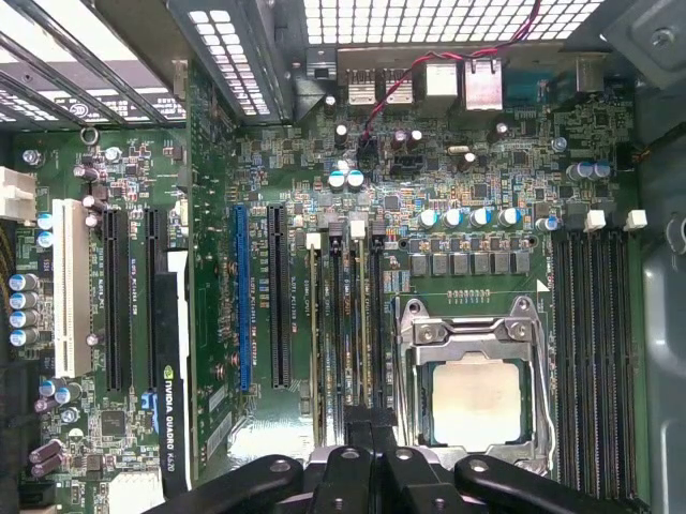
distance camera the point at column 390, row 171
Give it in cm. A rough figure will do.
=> 21 cm.
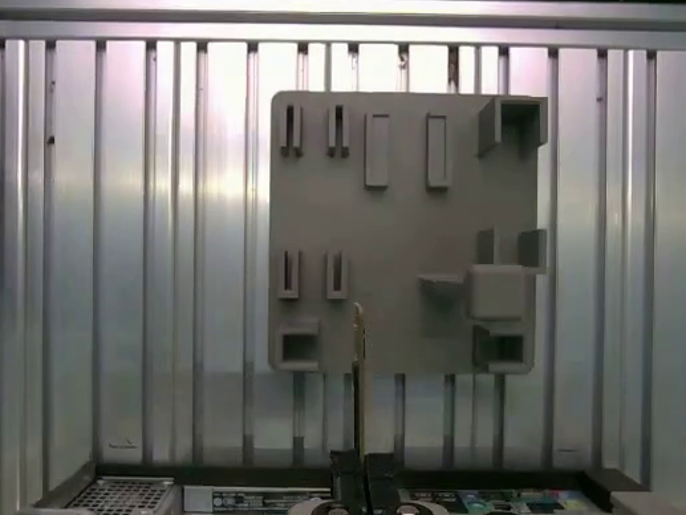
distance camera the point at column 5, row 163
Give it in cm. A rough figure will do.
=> 40 cm.
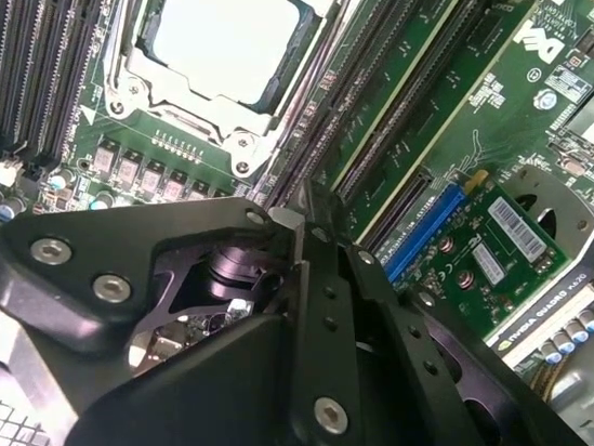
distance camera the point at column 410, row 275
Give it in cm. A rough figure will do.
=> 19 cm.
